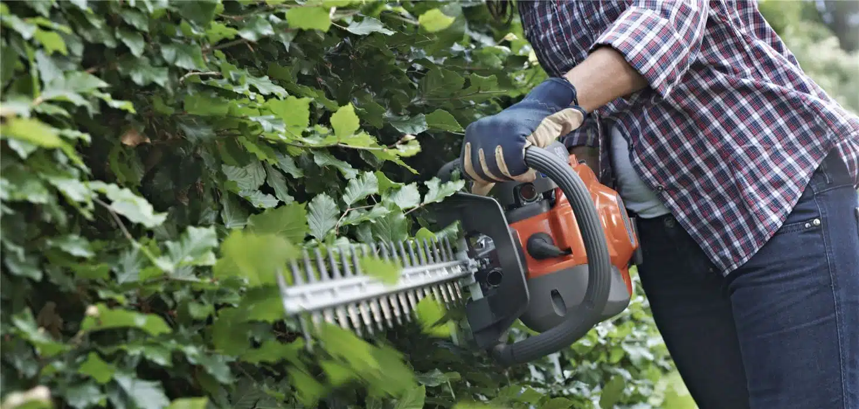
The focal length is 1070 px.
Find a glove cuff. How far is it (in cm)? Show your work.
Location: (555, 93)
Opposite edges: (528, 93), (577, 95)
Size in the image = √((577 - 528)² + (95 - 93)²) = 49 px
Real size ≈ 6.9 cm
Distance from the camera = focal length · real size / size in the image = 1070 · 6.9 / 49 = 150.7 cm
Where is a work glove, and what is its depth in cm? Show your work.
Location: (519, 134)
Opposite edges: (467, 174), (575, 90)
Size in the image = √((575 - 467)² + (174 - 90)²) = 137 px
Real size ≈ 19.1 cm
Distance from the camera = focal length · real size / size in the image = 1070 · 19.1 / 137 = 149.2 cm
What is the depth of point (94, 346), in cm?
113.1
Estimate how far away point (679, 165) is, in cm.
168.5
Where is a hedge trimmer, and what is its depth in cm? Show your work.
Location: (489, 264)
Opposite edges: (283, 302), (637, 238)
Size in the image = √((637 - 283)² + (302 - 238)²) = 360 px
Real size ≈ 50.8 cm
Distance from the camera = focal length · real size / size in the image = 1070 · 50.8 / 360 = 151.0 cm
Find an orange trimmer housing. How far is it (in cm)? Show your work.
Location: (570, 253)
Opposite edges: (537, 330), (603, 186)
Size in the image = √((603 - 537)² + (330 - 186)²) = 158 px
Real size ≈ 23.0 cm
Distance from the camera = focal length · real size / size in the image = 1070 · 23.0 / 158 = 155.8 cm
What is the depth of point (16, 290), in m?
1.10
